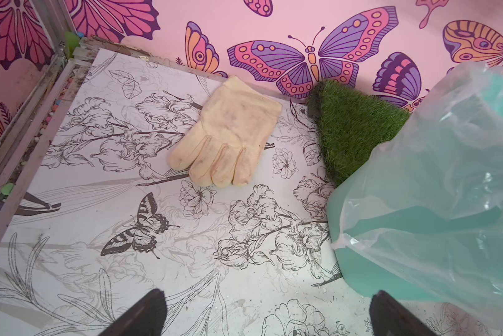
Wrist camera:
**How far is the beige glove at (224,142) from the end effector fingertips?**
Estimated at 31.9 cm.

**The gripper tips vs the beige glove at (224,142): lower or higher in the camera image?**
The gripper tips are lower in the camera image.

